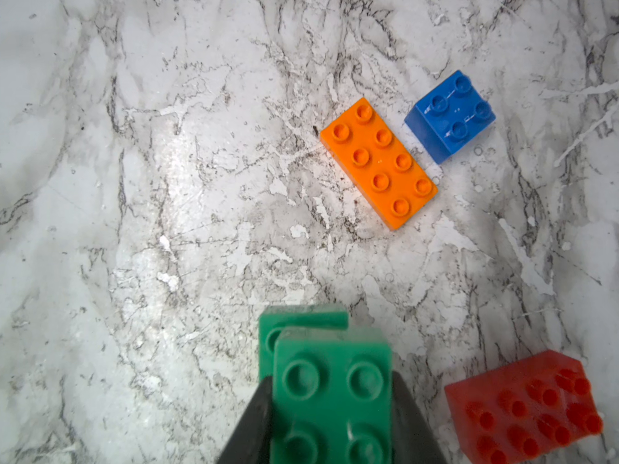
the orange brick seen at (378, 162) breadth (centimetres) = 3
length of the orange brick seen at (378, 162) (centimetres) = 6
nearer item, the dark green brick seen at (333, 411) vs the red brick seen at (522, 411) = dark green brick
